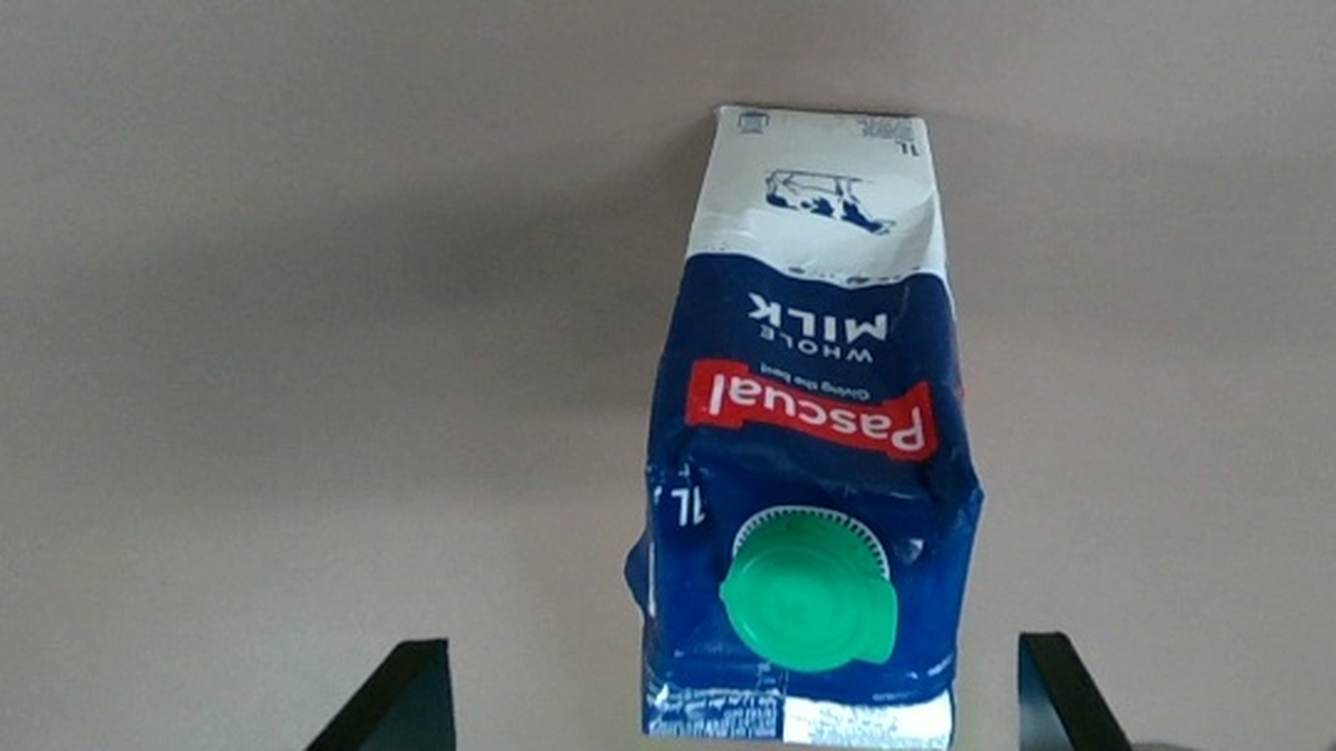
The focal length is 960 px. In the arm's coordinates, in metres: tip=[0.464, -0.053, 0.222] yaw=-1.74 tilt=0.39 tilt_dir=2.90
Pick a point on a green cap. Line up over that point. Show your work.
Green cap: pixel (806, 593)
Going straight down, the gripper lands at: (746, 538)
Gap right in the image ≈ 0.012 m
Gap up in the image ≈ -0.008 m
Image right, in the arm's axes = (cos(yaw), sin(yaw)) = (cos(-1.74), sin(-1.74)) = (-0.168, -0.986)
Image up, in the arm's axes = (-sin(yaw), cos(yaw)) = (0.986, -0.168)
Move = gap right * image right + gap up * image up = 0.012 * (-0.168, -0.986) + (-0.008) * (0.986, -0.168) = (-0.010, -0.010) m
Target = tip + move = (0.464, -0.053) + (-0.010, -0.010) = (0.454, -0.063) m
Distance to move = sqrt((-0.010)^2 + (-0.010)^2) = 0.014 m
Lined up already (within 0.02 m)? 0.014 < 0.02, so yes
